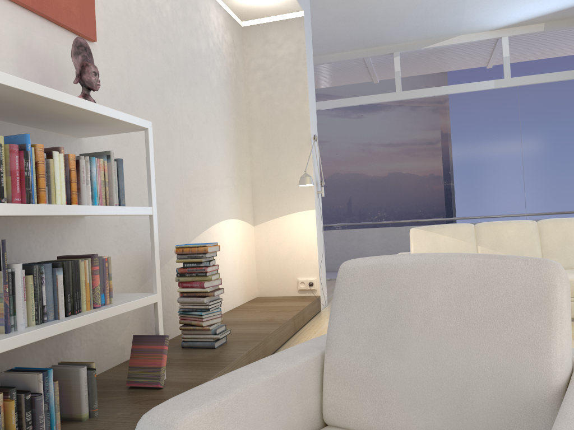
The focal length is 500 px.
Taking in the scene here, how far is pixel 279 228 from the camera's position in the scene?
544cm

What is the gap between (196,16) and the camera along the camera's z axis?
4.40 m

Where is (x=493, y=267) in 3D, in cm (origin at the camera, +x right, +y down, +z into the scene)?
(53, 13, 128)

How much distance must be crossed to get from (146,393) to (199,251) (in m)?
1.06

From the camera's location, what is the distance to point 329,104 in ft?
25.9

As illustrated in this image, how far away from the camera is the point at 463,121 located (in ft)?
24.2

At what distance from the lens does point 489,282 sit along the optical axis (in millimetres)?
1266

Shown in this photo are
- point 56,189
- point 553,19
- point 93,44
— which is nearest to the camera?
point 56,189

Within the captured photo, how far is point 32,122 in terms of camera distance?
7.75 feet

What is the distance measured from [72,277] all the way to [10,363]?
558mm

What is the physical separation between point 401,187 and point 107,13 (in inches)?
446

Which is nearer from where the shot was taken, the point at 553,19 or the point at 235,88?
the point at 235,88

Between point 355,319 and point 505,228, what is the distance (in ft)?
13.0

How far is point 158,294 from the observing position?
266cm

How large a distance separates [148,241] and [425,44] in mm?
5771

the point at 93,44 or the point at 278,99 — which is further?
the point at 278,99

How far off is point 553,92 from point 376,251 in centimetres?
368

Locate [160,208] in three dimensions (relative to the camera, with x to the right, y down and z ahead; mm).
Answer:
(-922, -47, 3611)

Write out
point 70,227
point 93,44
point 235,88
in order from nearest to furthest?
1. point 70,227
2. point 93,44
3. point 235,88

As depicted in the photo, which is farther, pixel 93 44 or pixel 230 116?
pixel 230 116

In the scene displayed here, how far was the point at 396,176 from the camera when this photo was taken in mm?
13549

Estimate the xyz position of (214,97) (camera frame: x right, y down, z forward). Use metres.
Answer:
(-0.68, -1.11, 4.69)

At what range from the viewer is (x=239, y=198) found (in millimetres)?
5154
